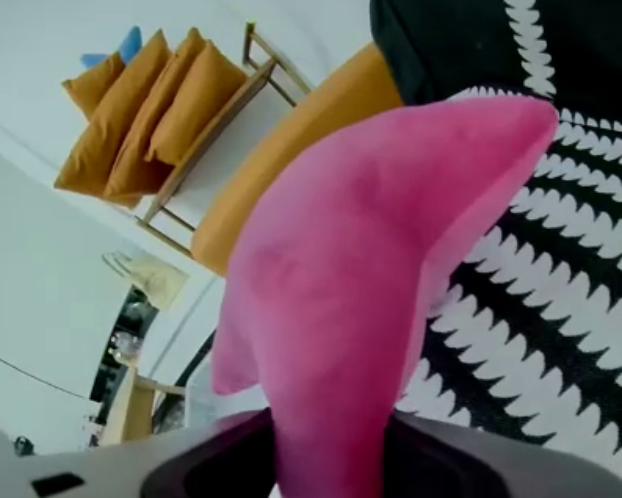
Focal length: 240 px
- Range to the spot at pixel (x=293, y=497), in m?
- 0.060 m, roughly.
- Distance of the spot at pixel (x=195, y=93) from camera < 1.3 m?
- yes
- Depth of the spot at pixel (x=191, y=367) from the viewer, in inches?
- Close to 53.0 in.
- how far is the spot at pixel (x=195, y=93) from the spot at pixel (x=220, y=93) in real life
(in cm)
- Around 6.8 cm.
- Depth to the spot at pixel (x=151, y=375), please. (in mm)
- Somewhere near 1238 mm.
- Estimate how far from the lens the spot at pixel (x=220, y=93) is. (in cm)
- Close to 61.0 cm.
